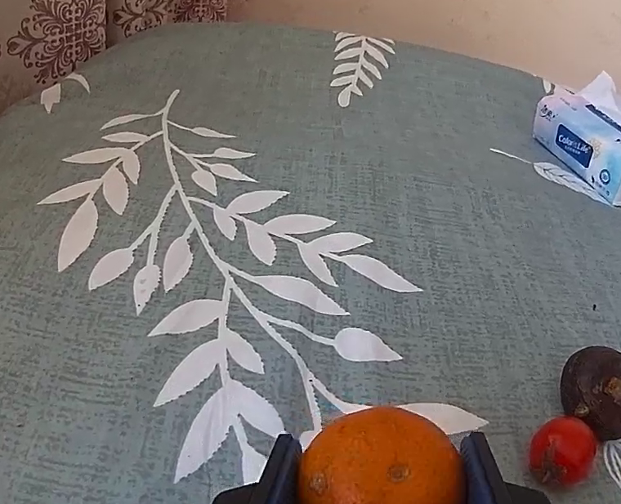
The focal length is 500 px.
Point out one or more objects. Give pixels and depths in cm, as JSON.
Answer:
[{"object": "tablecloth", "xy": [60, 434], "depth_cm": 15.8}, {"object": "orange", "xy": [382, 487], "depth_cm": 9.3}]

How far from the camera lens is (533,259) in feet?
0.92

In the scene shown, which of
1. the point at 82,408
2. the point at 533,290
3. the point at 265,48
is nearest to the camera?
the point at 82,408

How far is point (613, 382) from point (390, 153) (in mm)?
225

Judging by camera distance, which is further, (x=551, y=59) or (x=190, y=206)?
(x=551, y=59)

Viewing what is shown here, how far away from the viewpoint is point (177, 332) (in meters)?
0.20

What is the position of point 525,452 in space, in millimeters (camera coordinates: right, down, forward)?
(84, 79, 175)

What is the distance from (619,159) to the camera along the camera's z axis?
34.0 cm

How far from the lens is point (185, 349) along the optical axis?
199mm

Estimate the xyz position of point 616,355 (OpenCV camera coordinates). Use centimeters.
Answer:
(13.1, 4.2, 18.5)

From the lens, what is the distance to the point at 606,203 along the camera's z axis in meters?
0.36

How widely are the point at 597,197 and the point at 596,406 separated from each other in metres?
0.25

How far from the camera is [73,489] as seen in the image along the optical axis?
14.2 centimetres

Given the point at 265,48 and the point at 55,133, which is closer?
the point at 55,133

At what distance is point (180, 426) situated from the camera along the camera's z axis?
0.17 meters

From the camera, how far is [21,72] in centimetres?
45.2

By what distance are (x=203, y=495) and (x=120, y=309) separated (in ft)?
0.31

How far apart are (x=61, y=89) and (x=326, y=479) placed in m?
0.41
